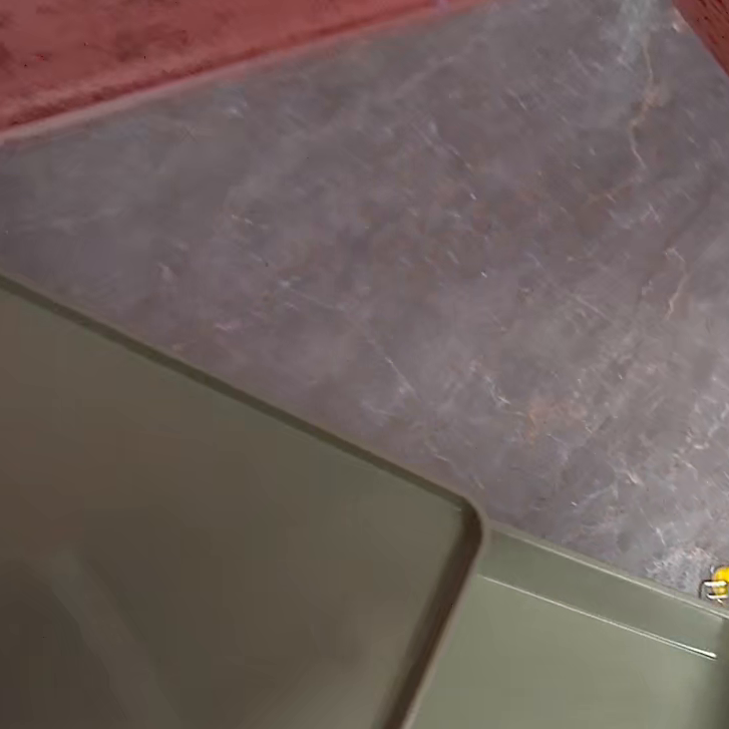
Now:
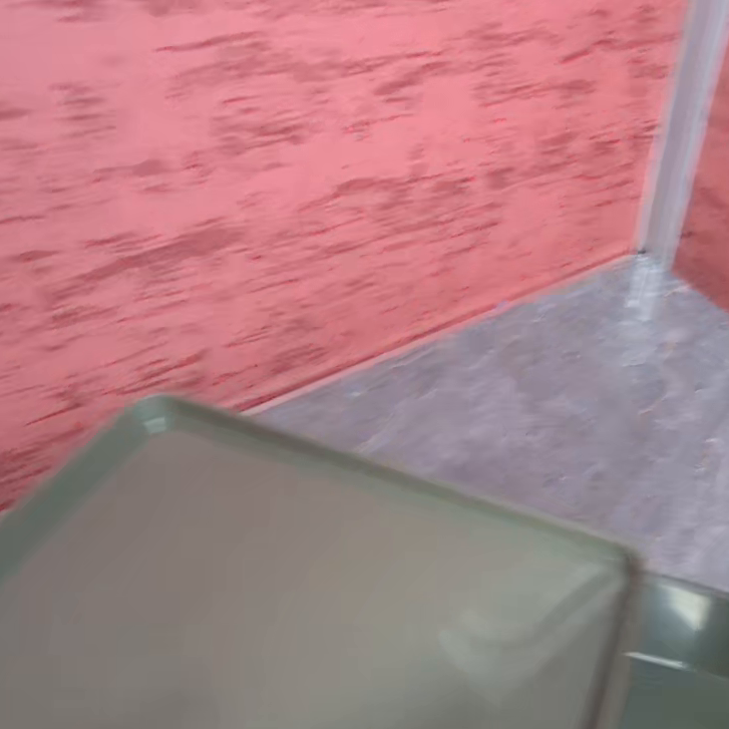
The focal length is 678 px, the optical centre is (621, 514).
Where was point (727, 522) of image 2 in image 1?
[666, 360]
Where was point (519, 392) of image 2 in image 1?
[446, 145]
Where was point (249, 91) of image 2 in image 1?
out of view
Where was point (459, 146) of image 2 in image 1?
out of view
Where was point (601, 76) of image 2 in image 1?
out of view
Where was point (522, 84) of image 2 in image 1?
out of view
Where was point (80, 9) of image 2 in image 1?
out of view
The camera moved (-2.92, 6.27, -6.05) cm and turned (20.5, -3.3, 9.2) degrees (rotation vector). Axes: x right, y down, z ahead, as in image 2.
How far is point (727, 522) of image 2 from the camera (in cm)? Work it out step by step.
Same point in image 1: (666, 360)
Lens distortion: small, but non-square pixels can throw off triangulation
Depth by eye ≈ 57.4 cm
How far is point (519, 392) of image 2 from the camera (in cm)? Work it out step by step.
Same point in image 1: (446, 145)
Lens distortion: small, but non-square pixels can throw off triangulation
Depth by eye ≈ 62.3 cm
